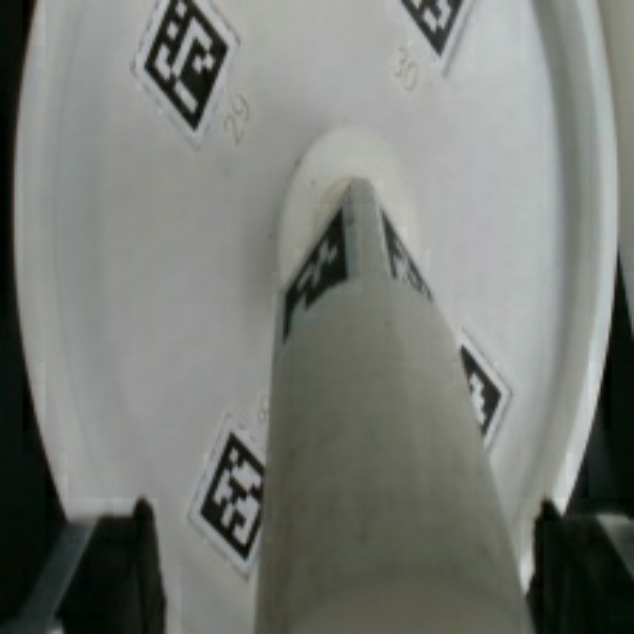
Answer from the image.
<question>What's the straight distance from the surface at (358,380) over to the surface at (428,128) in inches? Roughly is fine.</question>
<answer>4 inches</answer>
<question>What's the straight distance from the surface at (533,196) over to the surface at (140,41) in inches? Roughly is fine.</question>
<answer>6 inches</answer>
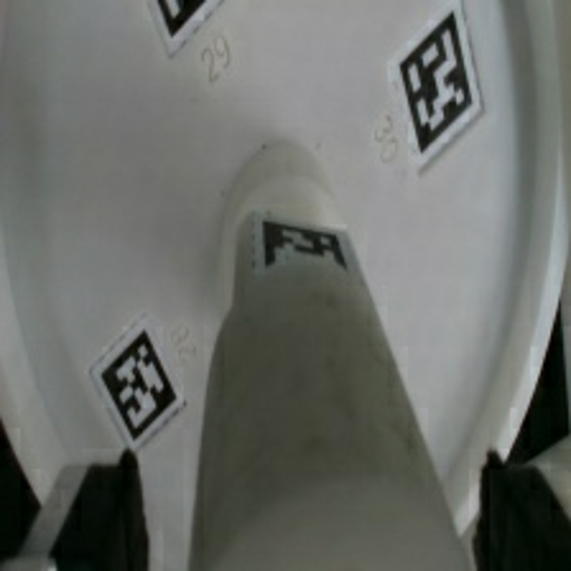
<question>What's the straight distance from the surface at (523,177) over to the surface at (141,177) in inches? Roughly is fine.</question>
<answer>5 inches</answer>
<question>What's the straight distance from the surface at (467,220) over to the surface at (470,442) in inches? Roughly is fine.</question>
<answer>2 inches</answer>
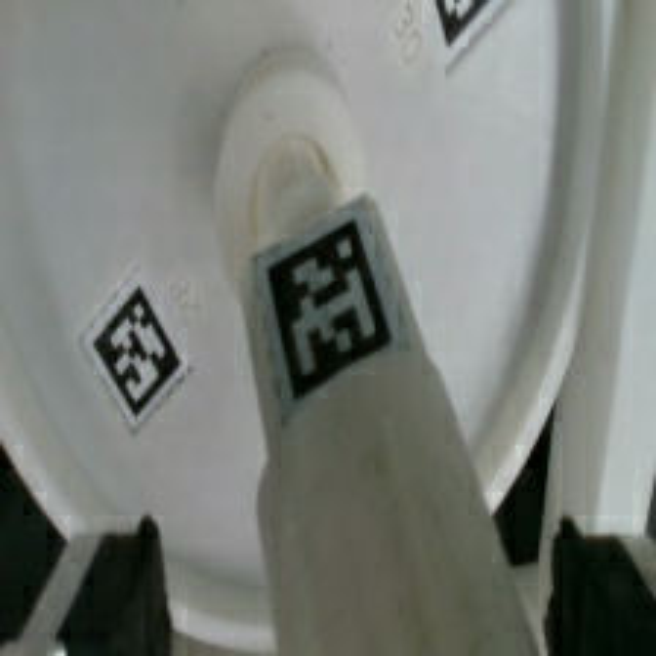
<question>What's the straight distance from the surface at (402,434) over to the surface at (306,631) in inches? Roughly is fine.</question>
<answer>1 inch</answer>
<question>What's the straight distance from the surface at (370,478) over to the surface at (30,250) in inches? Roughly is fine.</question>
<answer>5 inches</answer>
